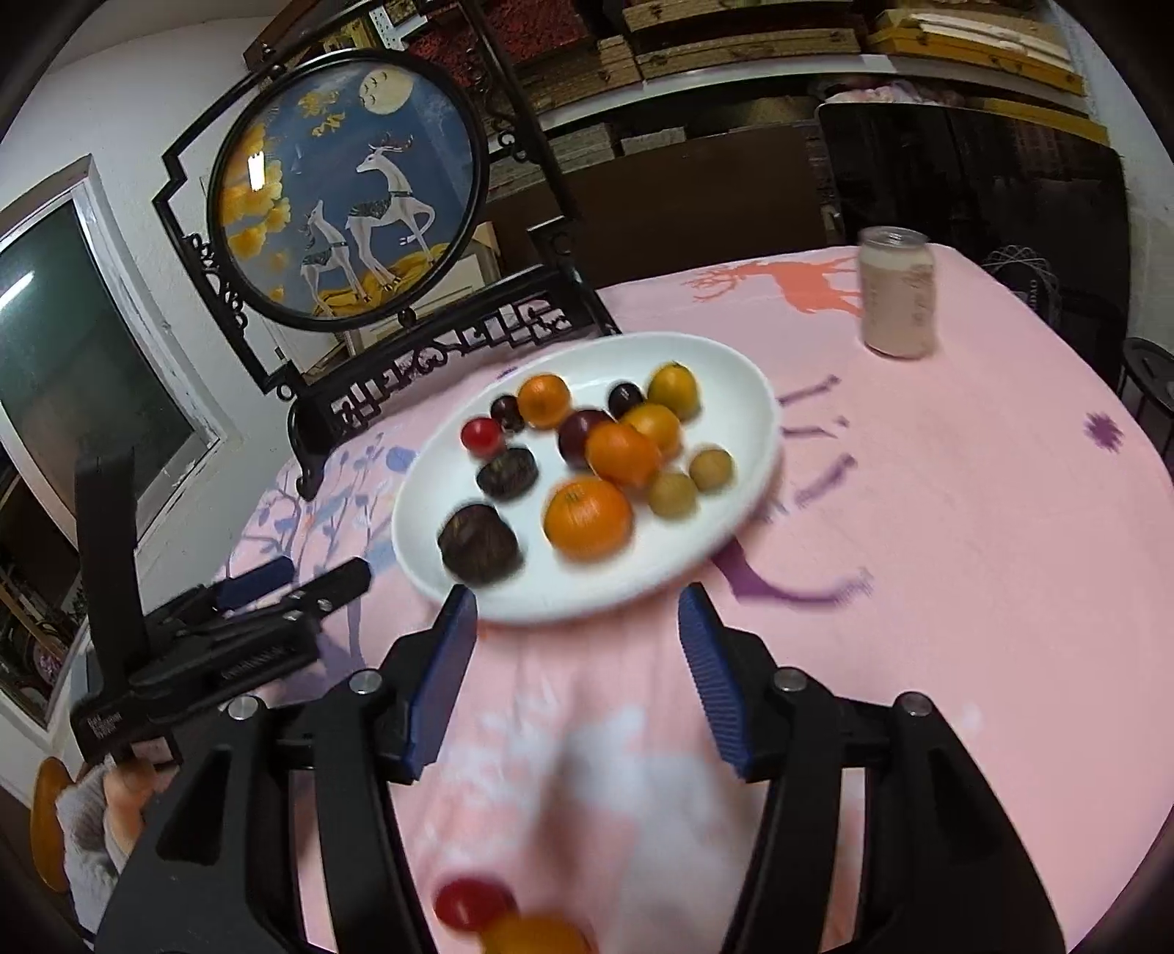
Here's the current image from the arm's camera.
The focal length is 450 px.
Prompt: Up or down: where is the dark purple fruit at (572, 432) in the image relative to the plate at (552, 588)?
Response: Up

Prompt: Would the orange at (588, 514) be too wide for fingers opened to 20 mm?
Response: Yes

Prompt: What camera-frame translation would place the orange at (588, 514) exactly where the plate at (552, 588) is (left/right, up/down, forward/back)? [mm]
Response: Left: 19 mm, down: 40 mm and forward: 15 mm

